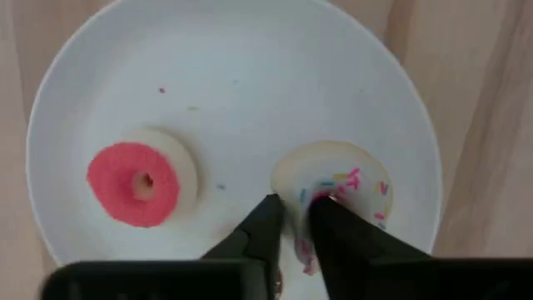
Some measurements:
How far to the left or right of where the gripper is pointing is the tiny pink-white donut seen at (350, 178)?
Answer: Right: 21 mm
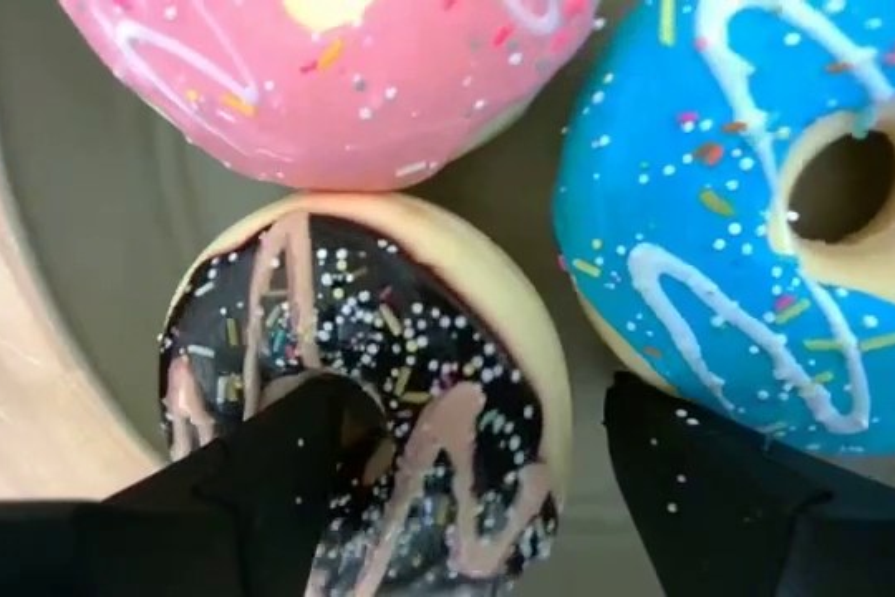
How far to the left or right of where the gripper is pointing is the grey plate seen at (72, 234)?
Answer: Left: 97 mm
